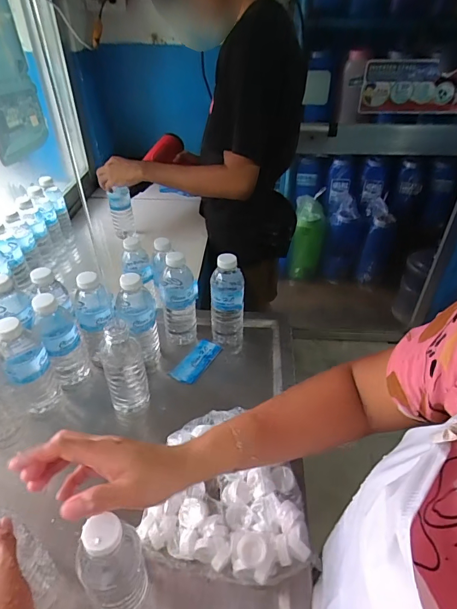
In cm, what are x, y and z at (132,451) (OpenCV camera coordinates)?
(-8.6, 13.2, 35.0)

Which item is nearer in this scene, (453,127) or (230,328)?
(230,328)

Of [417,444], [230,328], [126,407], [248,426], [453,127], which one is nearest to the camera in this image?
[417,444]

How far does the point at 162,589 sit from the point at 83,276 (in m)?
0.413

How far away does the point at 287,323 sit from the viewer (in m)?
1.969

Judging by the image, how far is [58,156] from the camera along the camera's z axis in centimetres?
126.5

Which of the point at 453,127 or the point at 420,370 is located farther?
the point at 453,127

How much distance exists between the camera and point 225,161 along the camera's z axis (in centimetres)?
84.2

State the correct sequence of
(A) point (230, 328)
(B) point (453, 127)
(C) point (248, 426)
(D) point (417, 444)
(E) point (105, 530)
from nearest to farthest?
1. (D) point (417, 444)
2. (E) point (105, 530)
3. (C) point (248, 426)
4. (A) point (230, 328)
5. (B) point (453, 127)

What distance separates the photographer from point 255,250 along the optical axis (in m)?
1.068

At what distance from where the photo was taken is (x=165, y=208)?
1.247m

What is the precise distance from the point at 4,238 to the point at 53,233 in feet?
0.601

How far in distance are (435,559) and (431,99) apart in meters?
1.396

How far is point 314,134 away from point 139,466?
1.248 m

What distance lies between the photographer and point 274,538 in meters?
0.452

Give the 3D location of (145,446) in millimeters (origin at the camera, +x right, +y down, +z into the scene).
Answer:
(-77, 132, 363)

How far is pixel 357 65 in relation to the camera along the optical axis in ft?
6.006

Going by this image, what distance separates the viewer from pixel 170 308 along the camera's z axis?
0.665 meters

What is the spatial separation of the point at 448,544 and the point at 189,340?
0.528 m

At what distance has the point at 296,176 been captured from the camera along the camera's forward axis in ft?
7.600

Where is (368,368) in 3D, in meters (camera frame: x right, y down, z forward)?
(0.149, 0.068, 0.419)

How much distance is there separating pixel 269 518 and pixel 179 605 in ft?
0.438

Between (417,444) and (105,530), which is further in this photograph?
(105,530)
